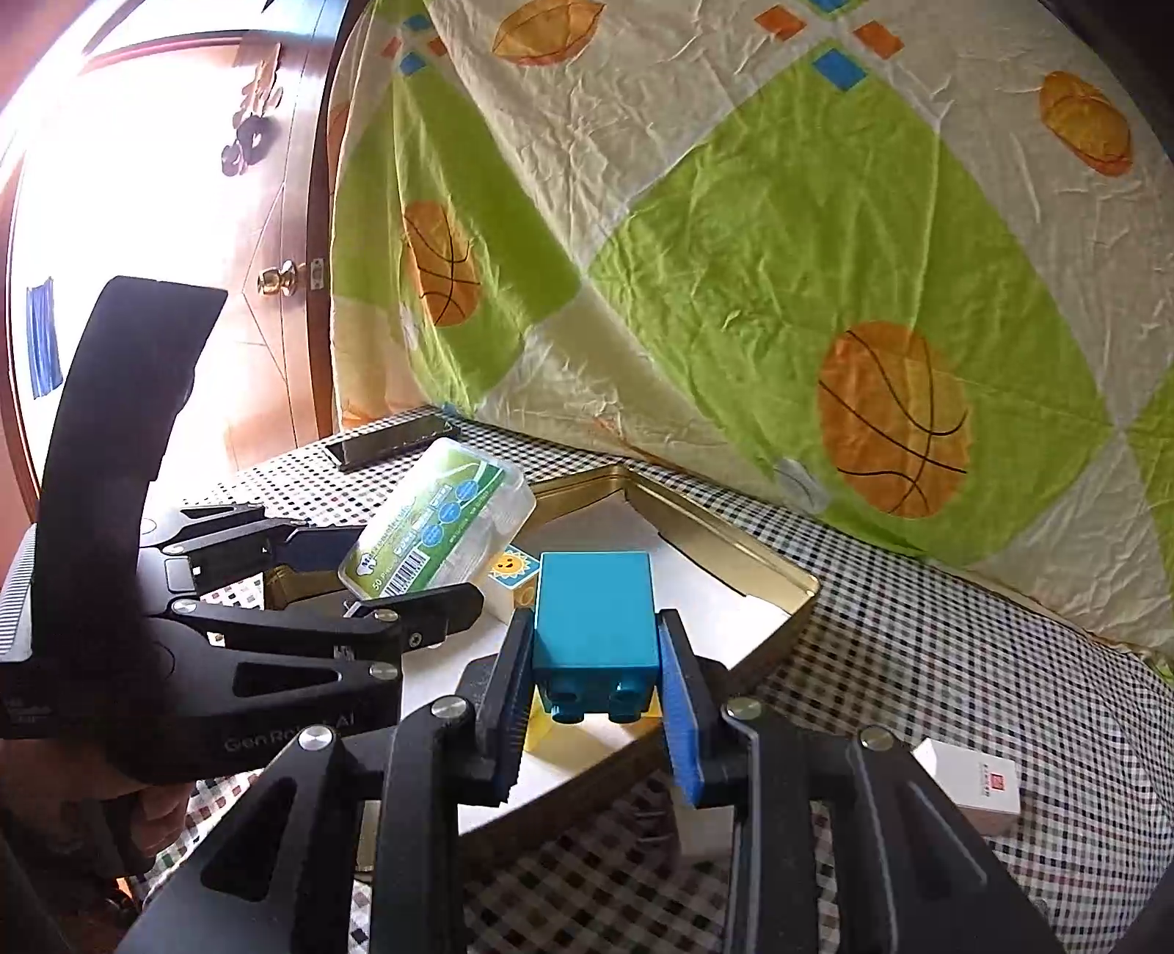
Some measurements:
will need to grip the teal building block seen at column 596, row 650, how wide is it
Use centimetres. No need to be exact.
Maybe 3 cm.
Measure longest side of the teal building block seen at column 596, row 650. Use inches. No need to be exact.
2 in or so.
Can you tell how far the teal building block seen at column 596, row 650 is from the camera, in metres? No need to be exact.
0.11 m or so.
